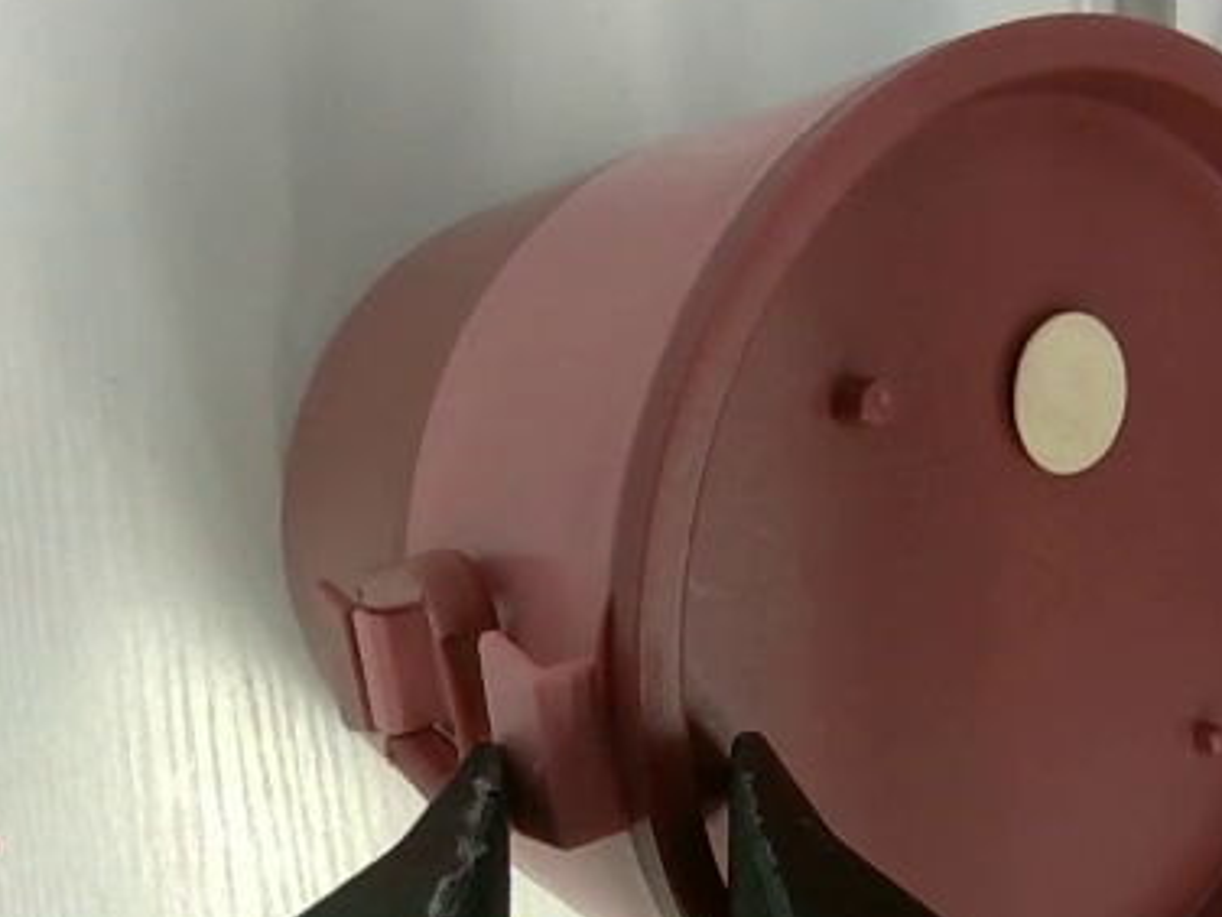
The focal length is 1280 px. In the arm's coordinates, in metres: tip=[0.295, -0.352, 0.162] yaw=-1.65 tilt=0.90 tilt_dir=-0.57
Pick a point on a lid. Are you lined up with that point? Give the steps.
Lid: pixel (1025, 365)
Spot straight below the gripper: (615, 766)
Gap right in the image ≈ 0.054 m
Gap up in the image ≈ 0.047 m
Image right, in the arm's axes = (cos(yaw), sin(yaw)) = (cos(-1.65), sin(-1.65)) = (-0.079, -0.997)
Image up, in the arm's axes = (-sin(yaw), cos(yaw)) = (0.997, -0.079)
Move = gap right × image right + gap up × image up = 0.054 × (-0.079, -0.997) + 0.047 × (0.997, -0.079) = (0.043, -0.058) m
New position = tip + move = (0.295, -0.352) + (0.043, -0.058) = (0.338, -0.410) m
Distance to move = √(0.043² + (-0.058)²) = 0.072 m
Lined up (within 0.02 m)? 0.072 ≥ 0.02, so no
